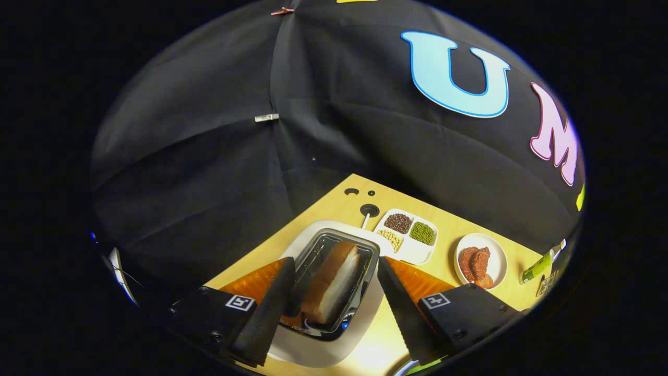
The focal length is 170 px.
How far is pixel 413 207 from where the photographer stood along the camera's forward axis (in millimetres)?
473

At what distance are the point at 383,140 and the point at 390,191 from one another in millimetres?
189

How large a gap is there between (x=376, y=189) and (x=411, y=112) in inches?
11.73

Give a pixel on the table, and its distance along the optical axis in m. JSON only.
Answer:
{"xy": [469, 230], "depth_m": 0.396}

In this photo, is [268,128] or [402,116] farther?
[268,128]

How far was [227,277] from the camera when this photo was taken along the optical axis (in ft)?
0.90

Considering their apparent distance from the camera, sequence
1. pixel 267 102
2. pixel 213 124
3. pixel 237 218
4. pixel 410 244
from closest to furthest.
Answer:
pixel 410 244 → pixel 213 124 → pixel 267 102 → pixel 237 218

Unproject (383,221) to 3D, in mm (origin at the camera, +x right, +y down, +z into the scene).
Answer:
(114, 75, 415)

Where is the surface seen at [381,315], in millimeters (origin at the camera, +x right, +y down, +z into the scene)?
(78, 253, 230)

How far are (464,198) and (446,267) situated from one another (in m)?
0.28

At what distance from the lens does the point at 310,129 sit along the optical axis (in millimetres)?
603

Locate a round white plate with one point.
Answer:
(480,261)

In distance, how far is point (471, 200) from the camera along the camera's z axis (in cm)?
43.7

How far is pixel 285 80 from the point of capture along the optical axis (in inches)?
19.18

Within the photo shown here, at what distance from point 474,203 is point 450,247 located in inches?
8.65

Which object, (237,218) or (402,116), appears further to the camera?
(237,218)

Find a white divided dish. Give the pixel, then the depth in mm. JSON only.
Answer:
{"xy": [410, 237], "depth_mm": 366}

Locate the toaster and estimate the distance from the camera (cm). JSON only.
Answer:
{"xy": [334, 292], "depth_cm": 11.5}

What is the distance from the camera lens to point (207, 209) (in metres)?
0.51

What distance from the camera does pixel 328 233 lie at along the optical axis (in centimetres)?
20.9

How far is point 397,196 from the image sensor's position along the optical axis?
51.6 centimetres
